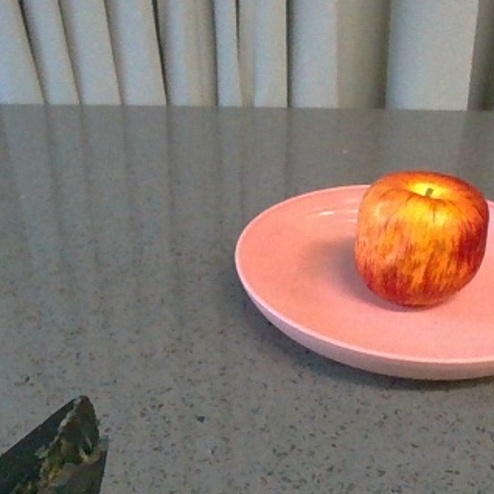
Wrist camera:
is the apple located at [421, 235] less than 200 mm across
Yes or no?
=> Yes.
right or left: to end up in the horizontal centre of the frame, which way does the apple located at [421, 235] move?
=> Left.
